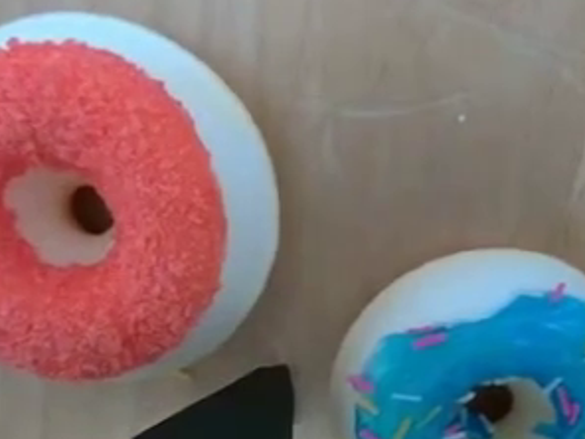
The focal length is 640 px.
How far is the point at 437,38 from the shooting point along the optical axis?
10.2 centimetres

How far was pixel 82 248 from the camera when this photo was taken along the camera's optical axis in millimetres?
95

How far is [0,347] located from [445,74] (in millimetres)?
76

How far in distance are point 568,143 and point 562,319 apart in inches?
1.27

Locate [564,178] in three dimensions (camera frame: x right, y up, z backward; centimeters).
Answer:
(4.6, 0.7, -10.4)

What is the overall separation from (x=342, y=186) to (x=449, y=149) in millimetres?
19

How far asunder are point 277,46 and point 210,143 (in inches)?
0.98

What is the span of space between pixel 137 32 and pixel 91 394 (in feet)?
0.200

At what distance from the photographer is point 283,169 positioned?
10.8cm

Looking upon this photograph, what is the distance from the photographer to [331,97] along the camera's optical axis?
10.5 cm

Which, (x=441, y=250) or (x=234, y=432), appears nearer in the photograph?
(x=234, y=432)

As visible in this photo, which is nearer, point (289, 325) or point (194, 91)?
point (194, 91)

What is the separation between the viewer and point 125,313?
3.60 inches

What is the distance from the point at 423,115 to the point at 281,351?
0.154 ft

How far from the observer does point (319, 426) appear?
0.378ft

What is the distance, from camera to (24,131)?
0.295 ft

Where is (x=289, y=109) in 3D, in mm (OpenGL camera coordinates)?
(0, 17, -106)

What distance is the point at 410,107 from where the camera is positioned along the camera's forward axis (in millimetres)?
104

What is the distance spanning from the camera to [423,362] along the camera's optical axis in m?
0.089

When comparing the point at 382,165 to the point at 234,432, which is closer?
the point at 234,432

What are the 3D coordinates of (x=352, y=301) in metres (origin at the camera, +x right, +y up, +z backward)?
(0.011, -0.014, -0.111)
